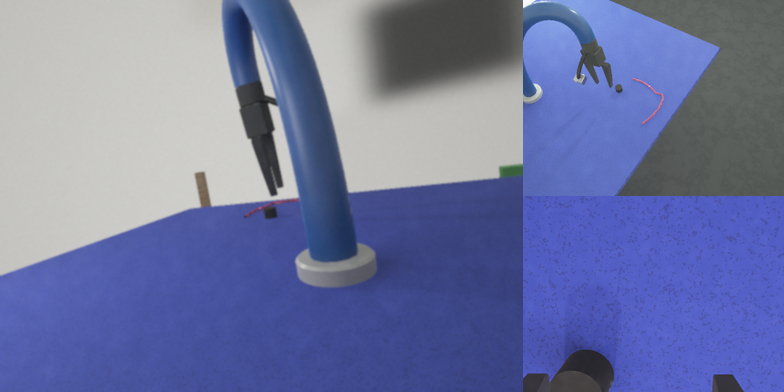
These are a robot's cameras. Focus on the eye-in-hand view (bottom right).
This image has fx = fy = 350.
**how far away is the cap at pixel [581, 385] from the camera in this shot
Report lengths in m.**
0.182 m.

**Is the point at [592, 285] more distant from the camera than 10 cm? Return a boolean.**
True

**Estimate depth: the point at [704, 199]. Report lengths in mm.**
165 mm.

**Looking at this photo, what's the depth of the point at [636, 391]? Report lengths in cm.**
20.5 cm.

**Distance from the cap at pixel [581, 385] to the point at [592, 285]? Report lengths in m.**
0.051 m.

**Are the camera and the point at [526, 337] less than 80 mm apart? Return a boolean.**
False

